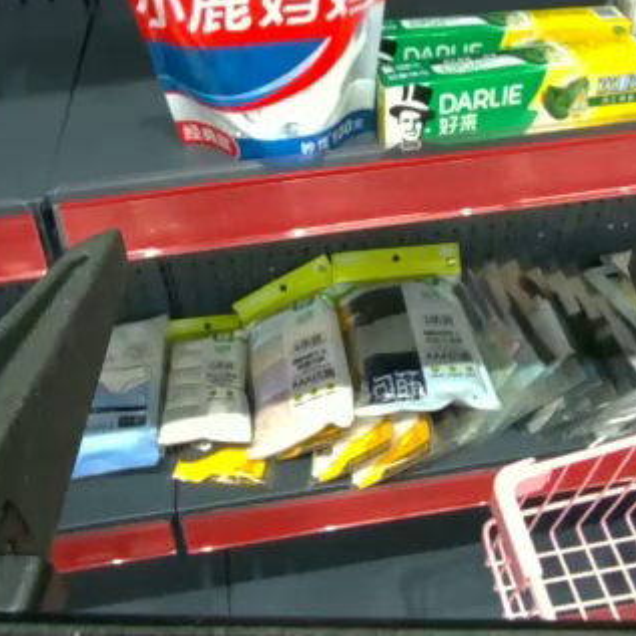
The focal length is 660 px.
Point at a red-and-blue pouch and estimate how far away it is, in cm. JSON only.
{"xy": [257, 25], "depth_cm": 35.3}
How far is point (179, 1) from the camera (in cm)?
34.4
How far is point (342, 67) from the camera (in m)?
0.378
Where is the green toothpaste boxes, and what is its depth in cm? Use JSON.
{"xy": [528, 85], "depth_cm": 39.8}
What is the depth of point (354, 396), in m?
0.702
